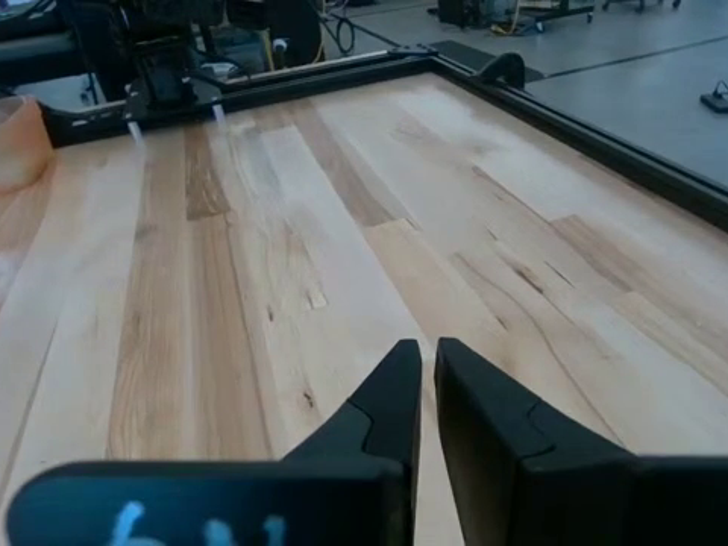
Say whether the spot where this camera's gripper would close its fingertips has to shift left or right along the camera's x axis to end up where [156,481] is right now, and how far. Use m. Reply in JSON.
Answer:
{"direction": "left", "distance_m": 0.029}

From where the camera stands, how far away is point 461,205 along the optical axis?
0.398 metres

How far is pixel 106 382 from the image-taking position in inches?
11.17

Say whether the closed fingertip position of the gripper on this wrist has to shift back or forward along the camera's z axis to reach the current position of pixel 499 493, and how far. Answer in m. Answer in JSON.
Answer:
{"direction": "back", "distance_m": 0.048}

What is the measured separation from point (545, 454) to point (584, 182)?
0.397 meters

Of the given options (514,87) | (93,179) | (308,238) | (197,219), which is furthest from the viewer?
(514,87)

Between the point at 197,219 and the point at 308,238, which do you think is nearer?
the point at 308,238

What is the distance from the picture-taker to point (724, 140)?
2.397 metres

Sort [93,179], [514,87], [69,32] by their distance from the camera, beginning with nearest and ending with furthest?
[93,179], [514,87], [69,32]

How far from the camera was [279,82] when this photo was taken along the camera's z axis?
710mm

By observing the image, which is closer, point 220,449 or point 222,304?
point 220,449

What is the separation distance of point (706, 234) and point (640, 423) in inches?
7.14

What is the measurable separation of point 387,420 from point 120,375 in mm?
267

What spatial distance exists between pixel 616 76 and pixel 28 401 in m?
3.910

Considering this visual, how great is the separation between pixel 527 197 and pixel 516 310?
0.464 feet

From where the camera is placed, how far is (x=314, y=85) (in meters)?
0.694

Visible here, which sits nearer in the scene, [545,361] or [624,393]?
[624,393]

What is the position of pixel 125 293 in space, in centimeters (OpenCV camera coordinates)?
(-17.0, 1.5, 35.5)

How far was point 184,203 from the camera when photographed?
0.460 meters

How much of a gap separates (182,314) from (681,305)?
0.309 m

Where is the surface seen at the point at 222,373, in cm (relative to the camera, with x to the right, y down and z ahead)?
(-8.0, 5.7, 27.9)

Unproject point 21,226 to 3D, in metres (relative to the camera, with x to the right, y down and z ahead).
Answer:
(-0.315, -0.043, 0.460)

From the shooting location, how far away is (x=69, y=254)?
411mm

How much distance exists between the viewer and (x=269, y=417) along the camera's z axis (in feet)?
0.821

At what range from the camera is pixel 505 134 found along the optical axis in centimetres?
50.5

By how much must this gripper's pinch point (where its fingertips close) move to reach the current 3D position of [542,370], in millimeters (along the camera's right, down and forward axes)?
(79, 32, 145)

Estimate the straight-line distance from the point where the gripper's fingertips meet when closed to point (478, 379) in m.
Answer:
0.028
